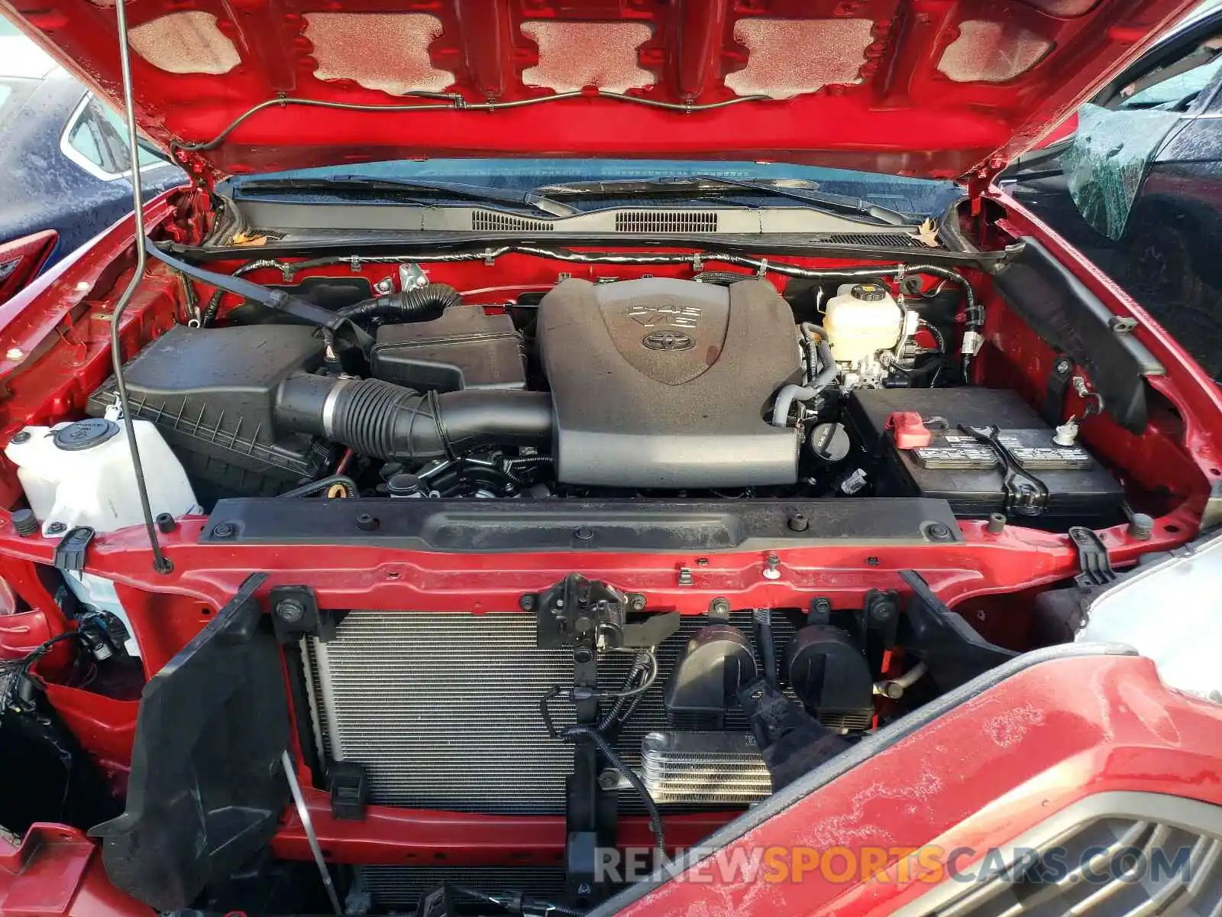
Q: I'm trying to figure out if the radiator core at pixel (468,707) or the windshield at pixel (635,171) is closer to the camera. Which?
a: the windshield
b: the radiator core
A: b
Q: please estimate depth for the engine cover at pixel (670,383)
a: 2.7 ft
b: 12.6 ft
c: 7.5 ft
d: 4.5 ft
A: d
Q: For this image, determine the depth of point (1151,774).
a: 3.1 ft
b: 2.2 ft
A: a
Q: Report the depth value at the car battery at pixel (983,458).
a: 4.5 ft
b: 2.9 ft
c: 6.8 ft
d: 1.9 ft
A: a
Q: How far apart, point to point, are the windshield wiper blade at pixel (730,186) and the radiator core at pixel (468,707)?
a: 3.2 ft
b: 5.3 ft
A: a
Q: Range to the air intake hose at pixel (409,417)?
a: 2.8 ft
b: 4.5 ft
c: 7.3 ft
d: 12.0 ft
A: b
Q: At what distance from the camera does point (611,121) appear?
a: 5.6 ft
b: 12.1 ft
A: a
